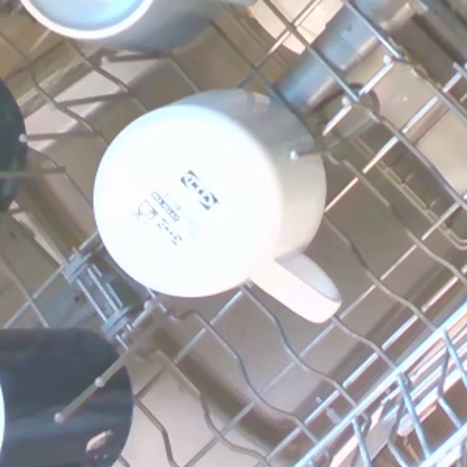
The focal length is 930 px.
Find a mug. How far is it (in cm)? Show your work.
Pixel: (210, 196)
Edges: (98, 172), (323, 214)
Apparent size = √((323 − 98)² + (214 − 172)²) = 229 px
Physical size ≈ 11.1 cm
Depth = focal length × physical size ÷ apparent size = 930 × 11.1 ÷ 229 = 45.1 cm
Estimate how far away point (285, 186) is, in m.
0.43
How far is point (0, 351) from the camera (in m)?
0.47
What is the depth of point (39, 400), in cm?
46.6
